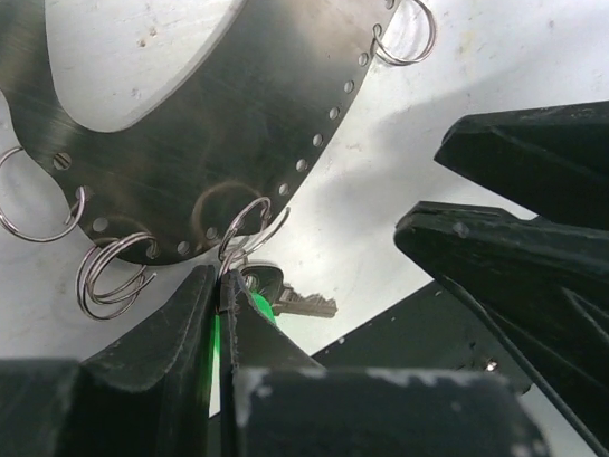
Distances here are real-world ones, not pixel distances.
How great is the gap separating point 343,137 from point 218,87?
0.051 meters

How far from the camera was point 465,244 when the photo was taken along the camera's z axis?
0.382 ft

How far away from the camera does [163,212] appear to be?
0.131 m

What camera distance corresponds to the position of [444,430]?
0.032 m

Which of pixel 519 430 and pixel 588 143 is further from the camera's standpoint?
pixel 588 143

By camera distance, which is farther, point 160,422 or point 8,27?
point 8,27

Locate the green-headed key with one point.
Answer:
[262, 305]

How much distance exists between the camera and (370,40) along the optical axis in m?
0.154

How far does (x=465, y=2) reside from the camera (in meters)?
0.179

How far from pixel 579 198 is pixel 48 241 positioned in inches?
5.63

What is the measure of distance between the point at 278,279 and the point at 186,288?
5.1 centimetres

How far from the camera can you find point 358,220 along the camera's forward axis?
18.4 cm

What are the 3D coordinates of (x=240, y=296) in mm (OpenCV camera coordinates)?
(-15, 16, 114)

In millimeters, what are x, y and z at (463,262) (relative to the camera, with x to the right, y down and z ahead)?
(37, 8, 120)

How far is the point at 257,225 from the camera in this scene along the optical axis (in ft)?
0.498

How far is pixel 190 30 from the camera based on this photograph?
0.121 metres

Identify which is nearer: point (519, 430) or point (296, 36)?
point (519, 430)
